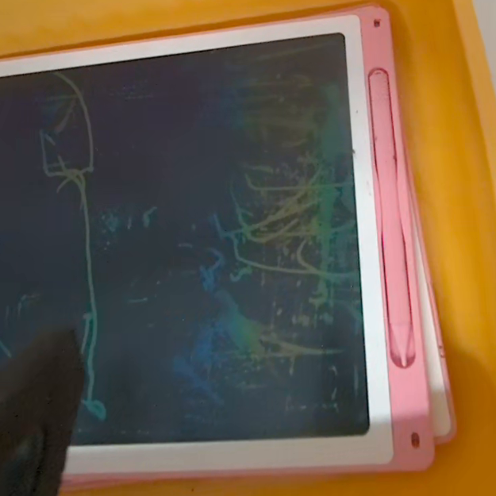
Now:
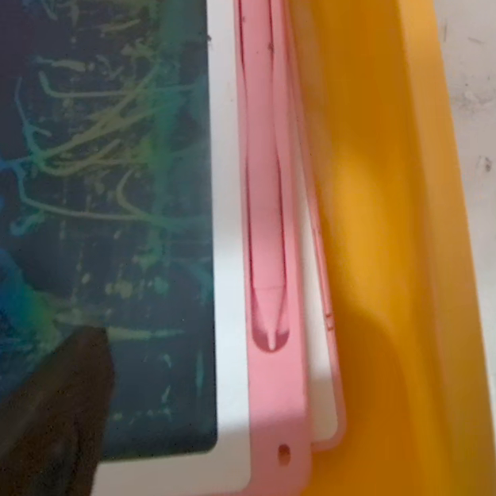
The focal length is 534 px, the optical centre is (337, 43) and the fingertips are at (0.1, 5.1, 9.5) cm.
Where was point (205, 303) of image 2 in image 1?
[358, 332]
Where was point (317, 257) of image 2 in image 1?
[432, 304]
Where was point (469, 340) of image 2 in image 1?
out of view
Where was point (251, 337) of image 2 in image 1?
[389, 357]
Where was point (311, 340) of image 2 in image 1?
[430, 362]
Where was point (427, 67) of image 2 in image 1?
out of view
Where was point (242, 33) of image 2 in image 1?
[375, 148]
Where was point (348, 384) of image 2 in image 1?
[457, 400]
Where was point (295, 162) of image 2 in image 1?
[414, 237]
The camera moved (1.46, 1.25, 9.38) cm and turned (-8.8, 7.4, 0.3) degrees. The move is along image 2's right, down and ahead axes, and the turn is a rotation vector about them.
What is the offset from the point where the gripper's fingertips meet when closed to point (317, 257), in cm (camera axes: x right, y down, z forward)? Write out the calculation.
Match in image 1: (432, 304)
Lens distortion: small, but non-square pixels can throw off triangulation
Depth by eye ≈ 16.0 cm
Right of the camera ≈ -0.6 cm
Down from the camera ≈ 6.0 cm
From the fingertips = (right, down, depth) - fingertips = (-0.6, 6.0, 16.0) - (0.1, 5.1, 9.5) = (-0.7, 0.9, 6.5) cm
Would closing now pinch that exact spot? no
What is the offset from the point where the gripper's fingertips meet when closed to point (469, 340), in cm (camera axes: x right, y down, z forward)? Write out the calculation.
Match in image 1: out of view, so can't triangulate
Depth by eye ≈ 10.5 cm
Right of the camera ≈ 2.6 cm
Down from the camera ≈ 5.4 cm
From the fingertips = (right, down, depth) - fingertips = (2.6, 5.4, 10.5) - (0.1, 5.1, 9.5) = (2.5, 0.3, 1.0) cm
Would closing now pinch that exact spot? maybe
